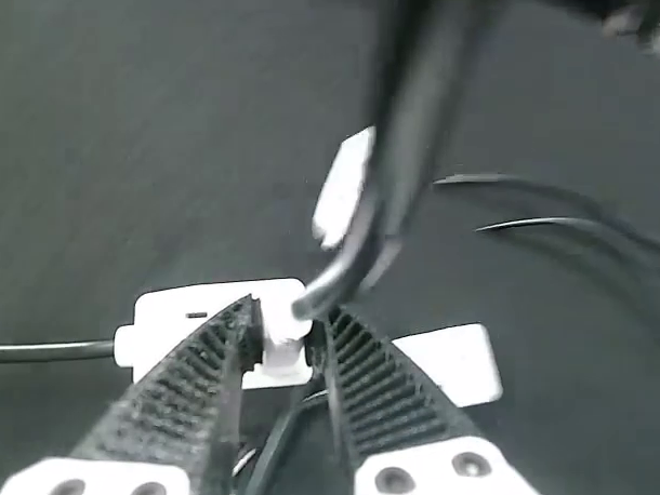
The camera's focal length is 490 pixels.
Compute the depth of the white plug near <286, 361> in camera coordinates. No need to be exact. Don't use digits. five inches
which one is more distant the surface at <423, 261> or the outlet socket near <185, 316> the surface at <423, 261>
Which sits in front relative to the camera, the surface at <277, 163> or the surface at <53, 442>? the surface at <53, 442>
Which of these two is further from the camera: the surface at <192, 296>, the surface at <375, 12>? the surface at <375, 12>
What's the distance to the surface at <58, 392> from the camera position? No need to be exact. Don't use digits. eight inches
